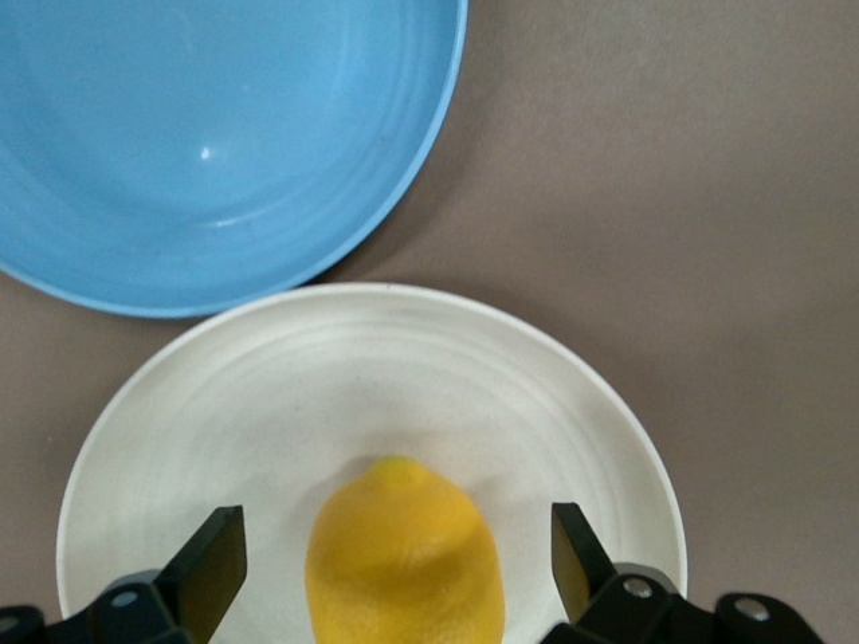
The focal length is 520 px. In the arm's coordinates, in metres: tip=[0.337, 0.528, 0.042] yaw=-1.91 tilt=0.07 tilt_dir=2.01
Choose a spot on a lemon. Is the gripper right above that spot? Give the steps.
Lemon: at (403, 557)
Where the gripper would land: (399, 506)
Error right in the picture ≈ 0.001 m
Error up in the picture ≈ -0.010 m
Picture right, in the arm's axes = (cos(yaw), sin(yaw)) = (cos(-1.91), sin(-1.91)) = (-0.333, -0.943)
Picture up, in the arm's axes = (-sin(yaw), cos(yaw)) = (0.943, -0.333)
Move = error right × picture right + error up × picture up = 0.001 × (-0.333, -0.943) + (-0.010) × (0.943, -0.333) = (-0.010, 0.002) m
Target = tip + move = (0.337, 0.528) + (-0.010, 0.002) = (0.327, 0.530) m
Distance to move = √((-0.010)² + 0.002²) = 0.010 m
Lined up (within 0.02 m)? 0.010 < 0.02, so yes
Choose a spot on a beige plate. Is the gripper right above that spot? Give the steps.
Beige plate: at (363, 361)
Where the gripper would land: (399, 506)
Error right in the picture ≈ -0.015 m
Error up in the picture ≈ 0.042 m
Picture right, in the arm's axes = (cos(yaw), sin(yaw)) = (cos(-1.91), sin(-1.91)) = (-0.333, -0.943)
Picture up, in the arm's axes = (-sin(yaw), cos(yaw)) = (0.943, -0.333)
Move = error right × picture right + error up × picture up = -0.015 × (-0.333, -0.943) + 0.042 × (0.943, -0.333) = (0.045, 0.000) m
Target = tip + move = (0.337, 0.528) + (0.045, 0.000) = (0.382, 0.528) m
Distance to move = √(0.045² + 0.000²) = 0.045 m
Lined up (within 0.02 m)? 0.045 ≥ 0.02, so no
